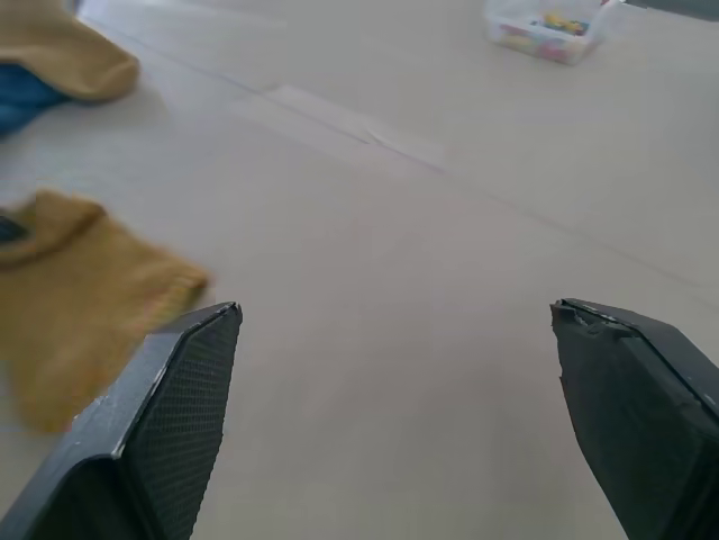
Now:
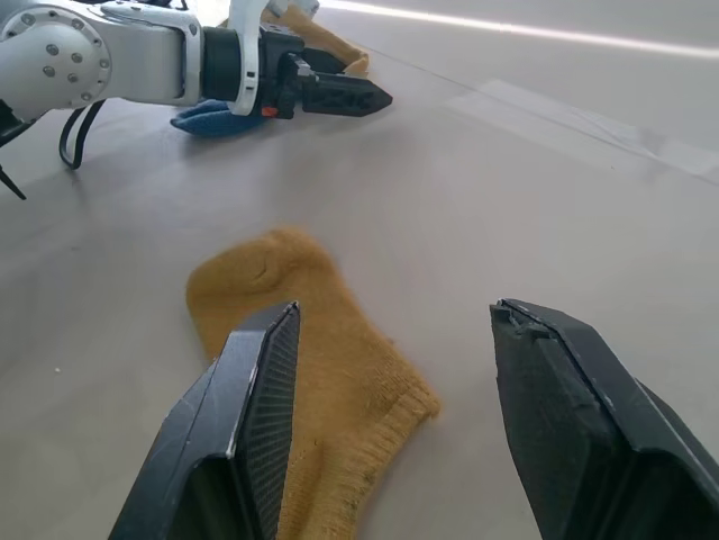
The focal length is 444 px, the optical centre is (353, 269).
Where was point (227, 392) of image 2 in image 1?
on the gripper
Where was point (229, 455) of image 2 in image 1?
on the gripper
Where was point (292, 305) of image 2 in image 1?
on the gripper
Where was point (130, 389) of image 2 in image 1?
out of view
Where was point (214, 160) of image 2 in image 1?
out of view
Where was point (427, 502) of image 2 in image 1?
out of view
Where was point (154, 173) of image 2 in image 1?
out of view
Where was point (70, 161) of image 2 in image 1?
out of view
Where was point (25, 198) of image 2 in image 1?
out of view
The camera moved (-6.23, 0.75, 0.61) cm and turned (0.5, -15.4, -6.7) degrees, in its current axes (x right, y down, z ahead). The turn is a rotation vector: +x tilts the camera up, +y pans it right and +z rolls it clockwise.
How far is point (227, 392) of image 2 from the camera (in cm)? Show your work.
Same point in image 1: it moves with the camera, so can't triangulate
Depth ≈ 6.7 cm
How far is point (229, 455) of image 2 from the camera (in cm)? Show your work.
Same point in image 1: it moves with the camera, so can't triangulate
Depth ≈ 5.9 cm
